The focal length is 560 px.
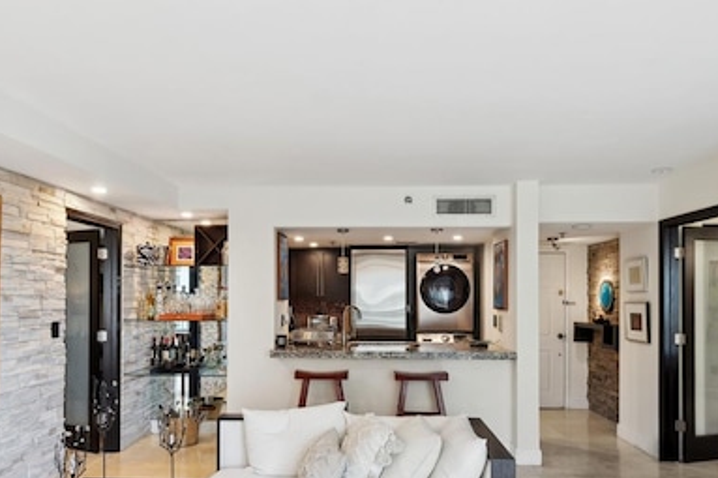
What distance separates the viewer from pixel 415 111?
3.27 m

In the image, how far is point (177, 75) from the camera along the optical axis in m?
2.76

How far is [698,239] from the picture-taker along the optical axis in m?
5.19

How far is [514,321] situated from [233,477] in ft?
9.81

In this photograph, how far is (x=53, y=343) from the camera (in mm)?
4169

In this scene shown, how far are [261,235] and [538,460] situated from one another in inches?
131

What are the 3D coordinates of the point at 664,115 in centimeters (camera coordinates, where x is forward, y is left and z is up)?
(334, -176, 70)

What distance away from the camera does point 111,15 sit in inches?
86.4

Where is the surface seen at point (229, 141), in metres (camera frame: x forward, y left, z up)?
(3.88, 0.89, 0.65)

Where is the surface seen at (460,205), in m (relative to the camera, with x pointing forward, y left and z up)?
(5.39, -0.96, 0.30)

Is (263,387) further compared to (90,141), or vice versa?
(263,387)

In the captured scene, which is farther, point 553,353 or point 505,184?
point 553,353

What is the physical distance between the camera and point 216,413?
6.16 m

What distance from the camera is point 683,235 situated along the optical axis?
17.0 feet

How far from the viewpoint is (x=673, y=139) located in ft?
12.6

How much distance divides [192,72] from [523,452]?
418 cm

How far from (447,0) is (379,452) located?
2.13m

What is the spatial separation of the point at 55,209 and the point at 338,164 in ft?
7.34

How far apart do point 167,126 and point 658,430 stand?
4880mm

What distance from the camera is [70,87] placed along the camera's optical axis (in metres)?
2.91

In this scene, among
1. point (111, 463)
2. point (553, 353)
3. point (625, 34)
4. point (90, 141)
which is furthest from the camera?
point (553, 353)

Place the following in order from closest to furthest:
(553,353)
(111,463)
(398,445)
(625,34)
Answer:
(625,34) < (398,445) < (111,463) < (553,353)

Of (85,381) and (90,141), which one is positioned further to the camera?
(85,381)
